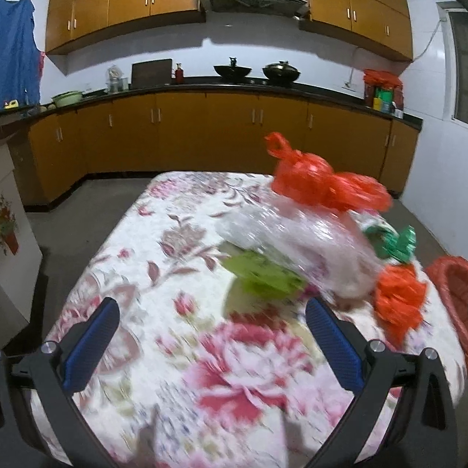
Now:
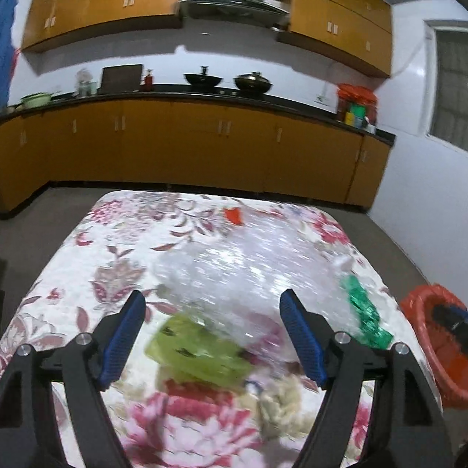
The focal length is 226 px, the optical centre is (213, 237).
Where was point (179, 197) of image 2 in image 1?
[227, 176]
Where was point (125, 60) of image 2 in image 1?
[153, 55]
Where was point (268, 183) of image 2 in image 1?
hidden
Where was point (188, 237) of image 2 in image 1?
[239, 207]
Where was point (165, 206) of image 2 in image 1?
[216, 183]
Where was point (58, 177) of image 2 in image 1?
[97, 169]
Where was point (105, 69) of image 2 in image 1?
[134, 65]
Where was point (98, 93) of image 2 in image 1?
[130, 88]
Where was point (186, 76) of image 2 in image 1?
[216, 68]
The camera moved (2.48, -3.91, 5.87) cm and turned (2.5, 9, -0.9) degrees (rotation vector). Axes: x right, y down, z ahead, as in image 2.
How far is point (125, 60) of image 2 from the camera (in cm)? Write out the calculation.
Same point in image 1: (153, 55)
Lens distortion: too large to triangulate
Depth by eye: about 152.0 cm
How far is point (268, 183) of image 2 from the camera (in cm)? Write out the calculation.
Same point in image 1: hidden, so can't triangulate
Depth by eye: about 172.5 cm
